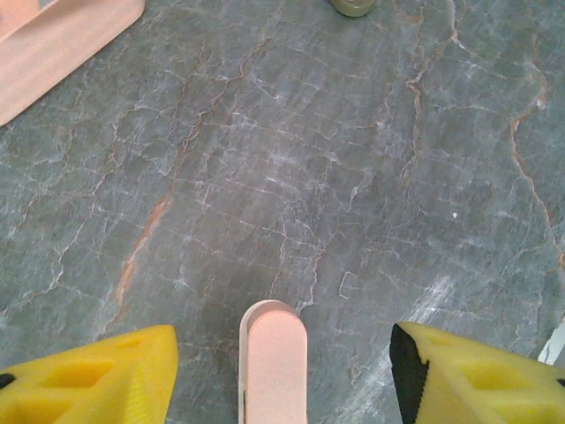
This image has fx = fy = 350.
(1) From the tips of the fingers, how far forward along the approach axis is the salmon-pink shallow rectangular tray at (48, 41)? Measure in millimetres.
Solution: That'd be 102 mm.
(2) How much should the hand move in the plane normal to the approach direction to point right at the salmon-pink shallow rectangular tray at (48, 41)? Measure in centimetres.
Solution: It's 10.6 cm left and 7.4 cm up in the gripper's frame.
